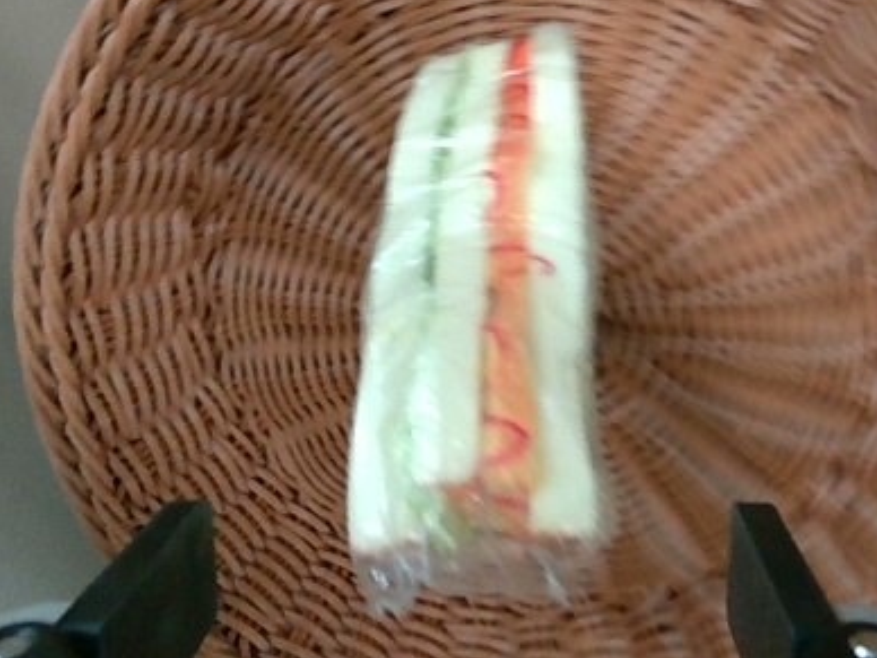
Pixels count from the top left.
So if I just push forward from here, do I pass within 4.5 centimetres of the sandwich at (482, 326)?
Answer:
yes
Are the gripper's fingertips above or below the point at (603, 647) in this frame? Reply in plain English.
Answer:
In the frame, the gripper's fingertips are above the point at (603, 647).
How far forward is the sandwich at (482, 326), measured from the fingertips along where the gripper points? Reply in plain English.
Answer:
The sandwich at (482, 326): 2.8 centimetres.
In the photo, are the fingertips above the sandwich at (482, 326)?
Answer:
No.
